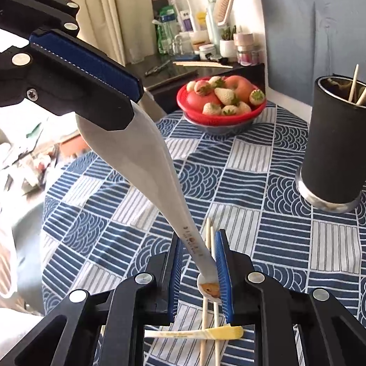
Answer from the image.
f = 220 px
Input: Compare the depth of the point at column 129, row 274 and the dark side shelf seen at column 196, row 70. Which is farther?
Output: It would be the dark side shelf seen at column 196, row 70.
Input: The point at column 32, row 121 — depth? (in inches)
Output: It's about 80in away.
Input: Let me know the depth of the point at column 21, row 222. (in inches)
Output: Around 30in.
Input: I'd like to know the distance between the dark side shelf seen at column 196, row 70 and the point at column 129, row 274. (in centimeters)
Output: Around 54cm.
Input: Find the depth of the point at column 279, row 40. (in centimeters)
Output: 43cm or so.
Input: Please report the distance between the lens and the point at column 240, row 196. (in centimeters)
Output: It's 31cm away.
